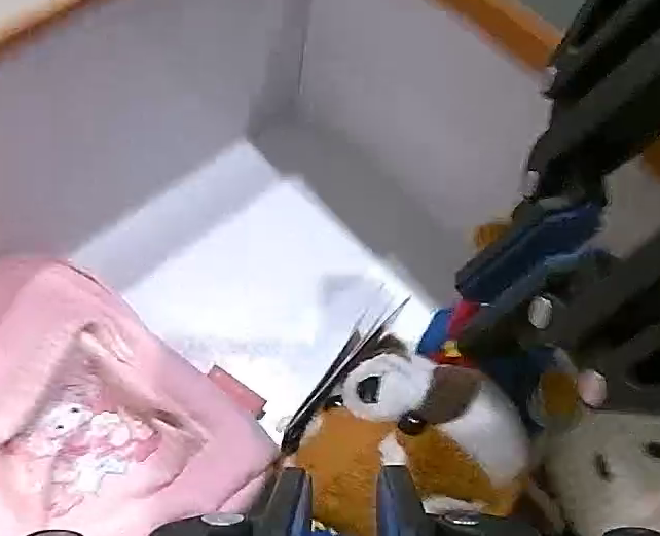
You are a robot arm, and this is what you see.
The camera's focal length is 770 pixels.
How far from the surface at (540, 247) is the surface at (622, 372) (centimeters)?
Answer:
5.2 centimeters
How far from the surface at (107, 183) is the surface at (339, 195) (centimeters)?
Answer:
8.8 centimeters
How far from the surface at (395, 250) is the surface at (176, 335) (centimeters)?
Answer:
8.7 centimeters
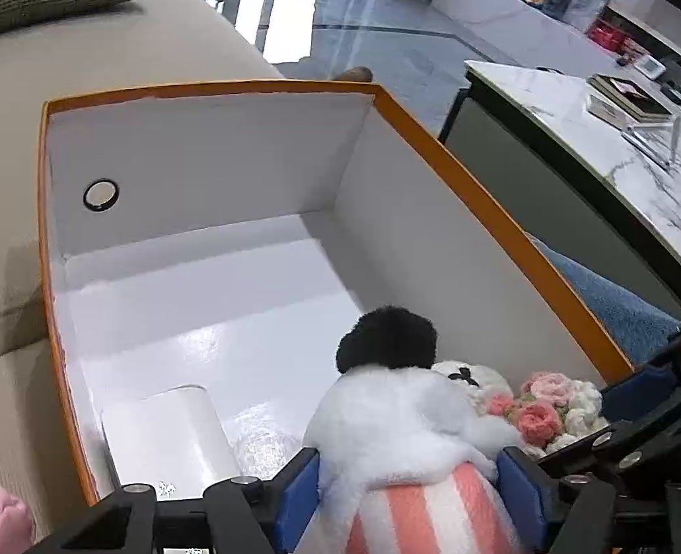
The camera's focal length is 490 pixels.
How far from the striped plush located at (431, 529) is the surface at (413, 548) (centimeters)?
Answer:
0.6 centimeters
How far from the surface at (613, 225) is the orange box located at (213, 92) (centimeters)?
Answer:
54.1 centimeters
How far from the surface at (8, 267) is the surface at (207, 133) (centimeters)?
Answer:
15.2 centimeters
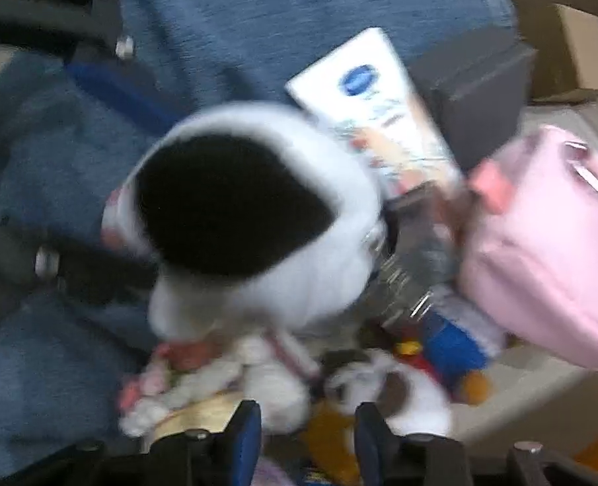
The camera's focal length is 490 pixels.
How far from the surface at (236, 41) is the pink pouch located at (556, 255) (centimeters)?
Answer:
17.7 centimeters
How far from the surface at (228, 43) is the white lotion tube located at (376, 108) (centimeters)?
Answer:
7.9 centimeters
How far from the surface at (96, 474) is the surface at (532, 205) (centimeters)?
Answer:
19.7 centimeters
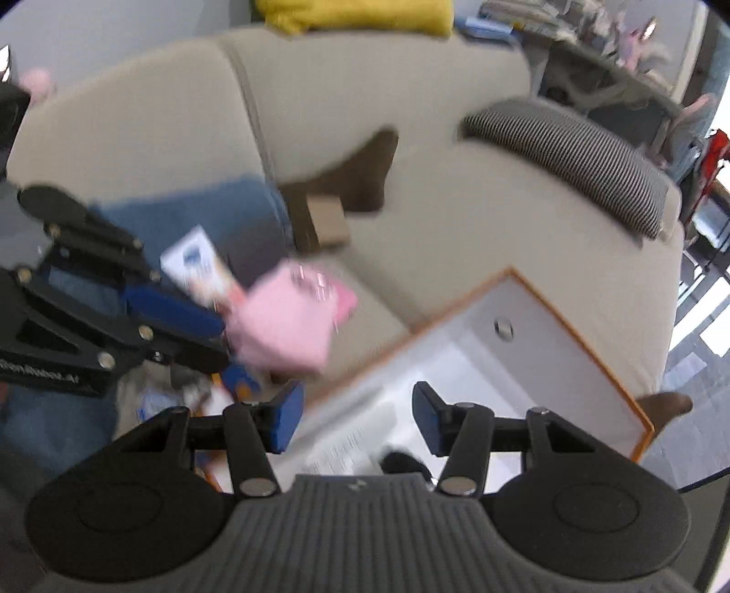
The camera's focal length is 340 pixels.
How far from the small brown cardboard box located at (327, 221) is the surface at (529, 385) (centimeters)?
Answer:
31.0 centimeters
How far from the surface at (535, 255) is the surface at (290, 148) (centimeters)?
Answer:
41.0 centimeters
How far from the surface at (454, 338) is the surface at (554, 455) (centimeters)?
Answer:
28.2 centimeters
